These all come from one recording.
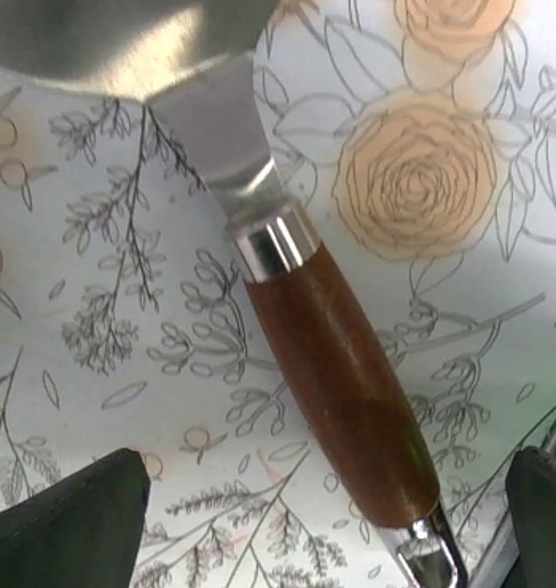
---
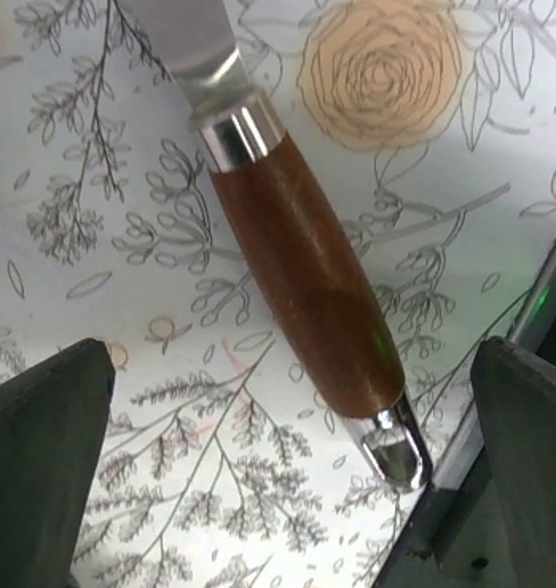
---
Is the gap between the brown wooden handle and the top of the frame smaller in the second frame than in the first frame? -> yes
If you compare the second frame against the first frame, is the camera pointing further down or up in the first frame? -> up
